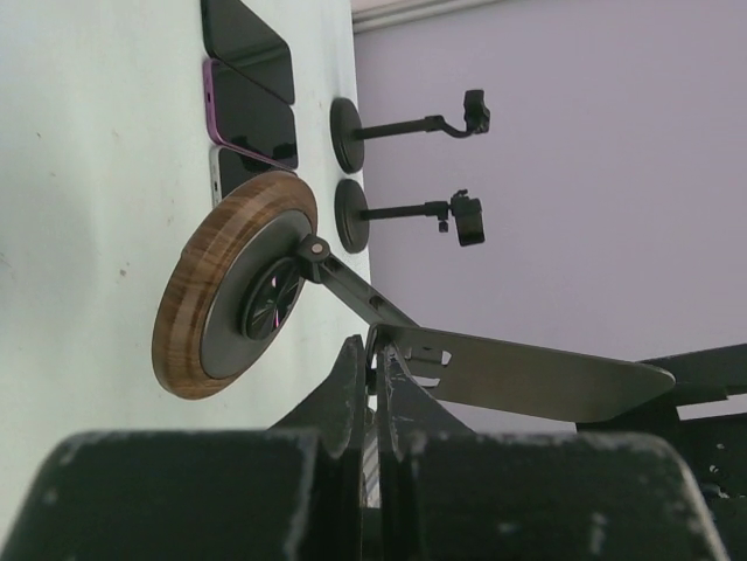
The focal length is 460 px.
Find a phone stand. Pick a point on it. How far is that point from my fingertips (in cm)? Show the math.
Where the fingertips would meet: at (371, 338), depth ~ 14.9 cm
Phone stand: at (348, 133), depth ~ 67.8 cm
Forward = object depth - fingertip depth = 67.8 - 14.9 = 52.9 cm
Right of the fingertips ~ -4.1 cm
Down from the fingertips ~ -24.1 cm
Straight-line distance = sqrt(forward**2 + right**2 + down**2) = sqrt(52.9**2 + (-4.1)**2 + (-24.1)**2) = 58.3 cm
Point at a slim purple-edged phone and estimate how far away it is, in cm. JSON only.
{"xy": [250, 122], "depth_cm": 43.6}
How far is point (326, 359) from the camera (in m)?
0.602
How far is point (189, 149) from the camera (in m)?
0.361
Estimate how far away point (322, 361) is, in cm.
58.9
